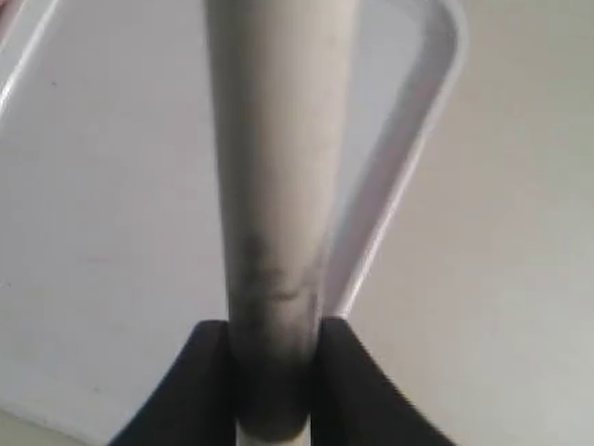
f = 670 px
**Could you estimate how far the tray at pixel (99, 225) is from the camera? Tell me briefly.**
Roughly 0.309 m from the viewpoint.

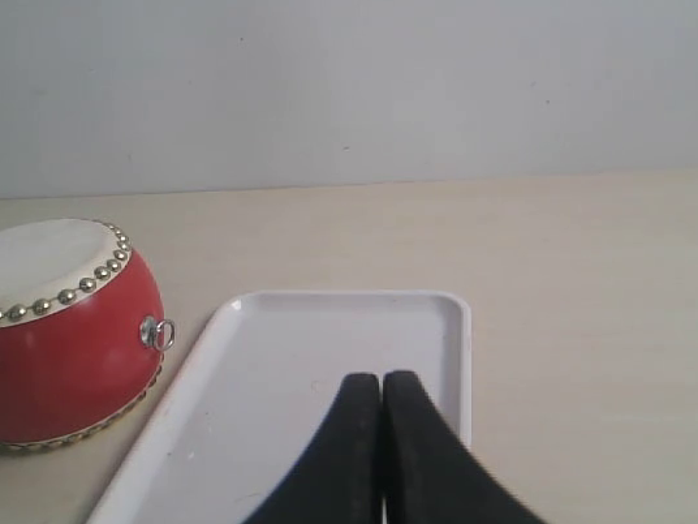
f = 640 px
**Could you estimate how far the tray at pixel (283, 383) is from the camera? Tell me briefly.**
Roughly 0.425 m from the viewpoint.

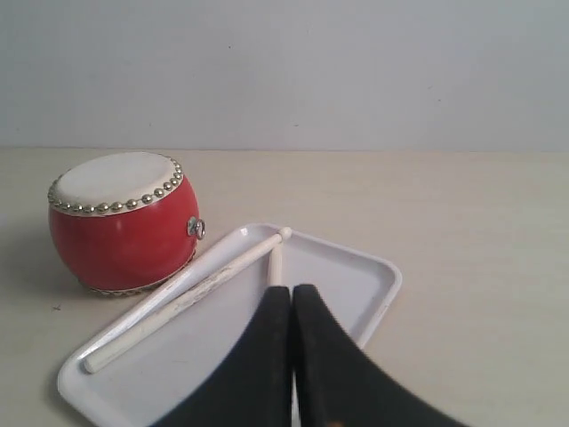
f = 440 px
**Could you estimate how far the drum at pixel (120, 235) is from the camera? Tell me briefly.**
Roughly 0.377 m from the viewpoint.

